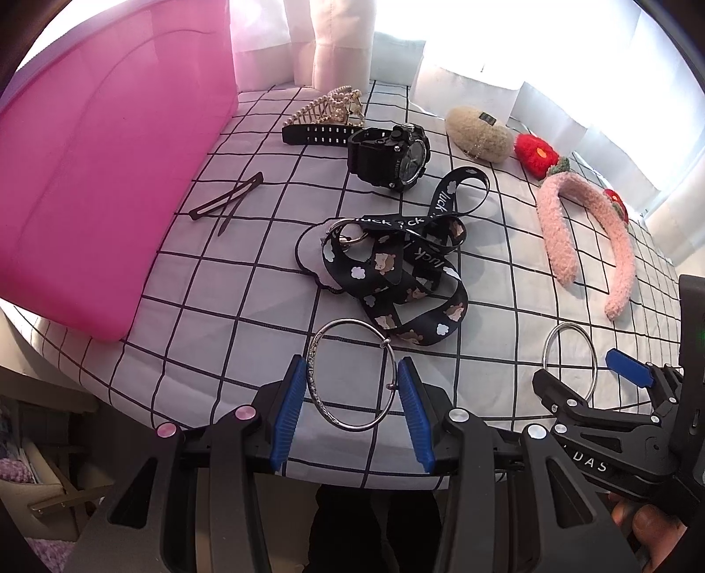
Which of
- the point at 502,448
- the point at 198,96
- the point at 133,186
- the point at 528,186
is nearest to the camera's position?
the point at 502,448

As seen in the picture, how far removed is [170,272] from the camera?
0.171 meters

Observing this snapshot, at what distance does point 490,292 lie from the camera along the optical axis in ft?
0.581

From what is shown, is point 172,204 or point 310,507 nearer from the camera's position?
point 172,204

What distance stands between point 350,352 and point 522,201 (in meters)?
0.216

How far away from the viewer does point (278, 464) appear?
0.065 m

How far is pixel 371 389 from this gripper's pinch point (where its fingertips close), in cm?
2.9

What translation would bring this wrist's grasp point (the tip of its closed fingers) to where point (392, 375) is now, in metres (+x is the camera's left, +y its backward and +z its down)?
(-0.024, -0.023, 0.013)

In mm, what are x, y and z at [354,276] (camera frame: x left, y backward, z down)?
(-1, -145, -9)

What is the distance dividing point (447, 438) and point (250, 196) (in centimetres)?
21.0

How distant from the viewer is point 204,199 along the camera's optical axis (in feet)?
0.650

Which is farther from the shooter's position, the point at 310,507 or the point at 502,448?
the point at 310,507

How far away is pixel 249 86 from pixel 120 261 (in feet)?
1.000

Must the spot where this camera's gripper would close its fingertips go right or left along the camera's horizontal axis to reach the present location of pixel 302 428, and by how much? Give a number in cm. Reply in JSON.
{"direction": "left", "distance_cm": 2.8}

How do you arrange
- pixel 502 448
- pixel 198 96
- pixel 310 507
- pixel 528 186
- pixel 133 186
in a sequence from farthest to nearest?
pixel 310 507
pixel 528 186
pixel 198 96
pixel 133 186
pixel 502 448

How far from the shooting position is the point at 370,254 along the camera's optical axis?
0.169 meters

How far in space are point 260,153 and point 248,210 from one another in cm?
7.4

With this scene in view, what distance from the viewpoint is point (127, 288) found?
0.142m

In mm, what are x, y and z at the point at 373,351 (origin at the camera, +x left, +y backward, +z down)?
(-12, -158, 34)

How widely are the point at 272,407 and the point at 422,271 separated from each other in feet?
0.426

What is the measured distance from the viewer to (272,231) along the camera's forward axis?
0.613 feet

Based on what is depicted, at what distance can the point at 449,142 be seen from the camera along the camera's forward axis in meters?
0.243

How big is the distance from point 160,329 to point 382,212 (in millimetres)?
184

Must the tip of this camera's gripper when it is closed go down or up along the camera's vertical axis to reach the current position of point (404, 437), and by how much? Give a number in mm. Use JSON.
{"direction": "down", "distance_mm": 47}

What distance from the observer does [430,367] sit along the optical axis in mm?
156

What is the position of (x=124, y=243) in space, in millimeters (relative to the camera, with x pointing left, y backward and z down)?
(152, -131, -34)

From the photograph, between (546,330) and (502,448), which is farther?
(546,330)
